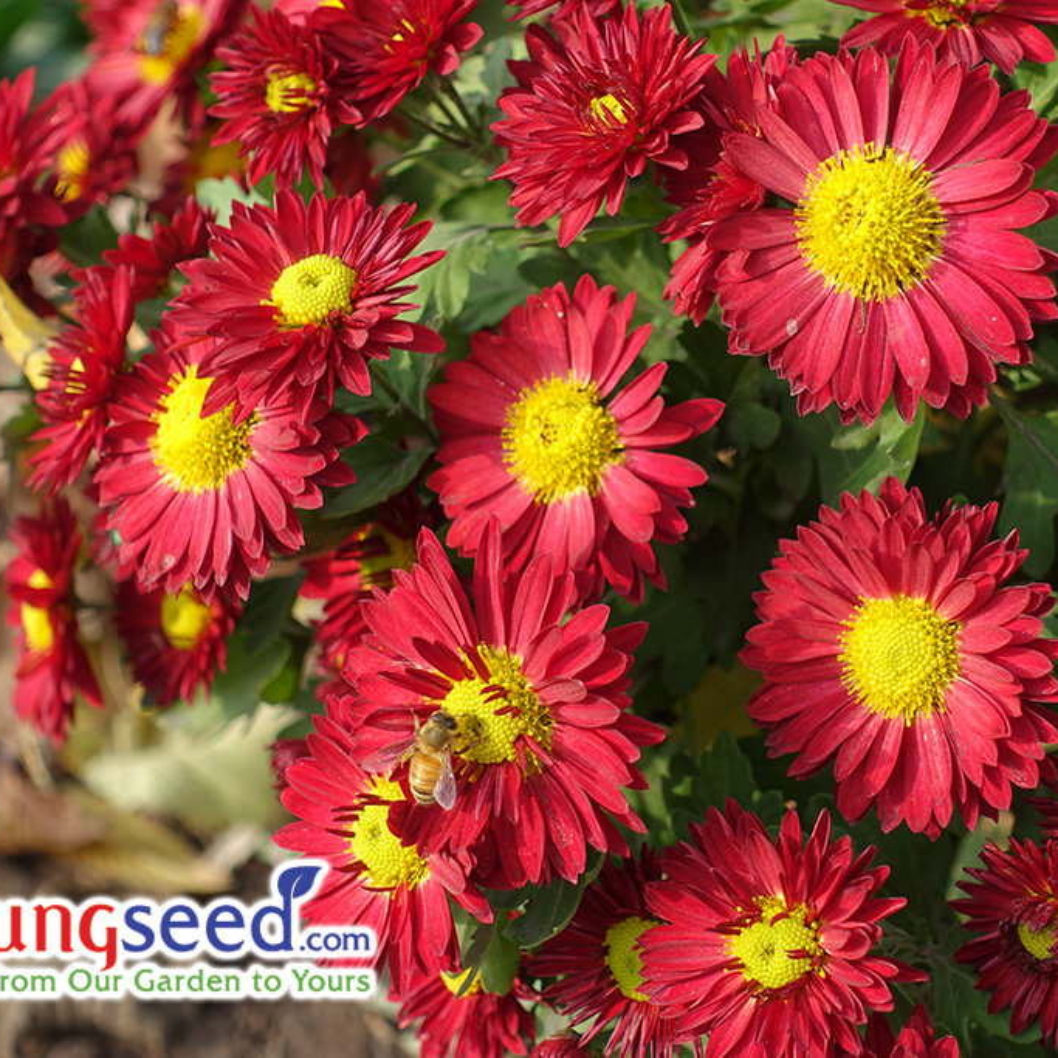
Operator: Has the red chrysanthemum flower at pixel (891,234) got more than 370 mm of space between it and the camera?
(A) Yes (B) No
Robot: B
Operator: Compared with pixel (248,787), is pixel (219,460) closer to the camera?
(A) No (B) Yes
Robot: B
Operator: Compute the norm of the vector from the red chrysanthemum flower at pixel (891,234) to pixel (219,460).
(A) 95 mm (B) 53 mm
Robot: A
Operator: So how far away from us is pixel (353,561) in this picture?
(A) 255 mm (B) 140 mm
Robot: A
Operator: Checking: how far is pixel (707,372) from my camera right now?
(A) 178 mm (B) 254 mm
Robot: B
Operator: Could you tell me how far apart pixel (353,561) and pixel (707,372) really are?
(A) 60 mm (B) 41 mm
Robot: A
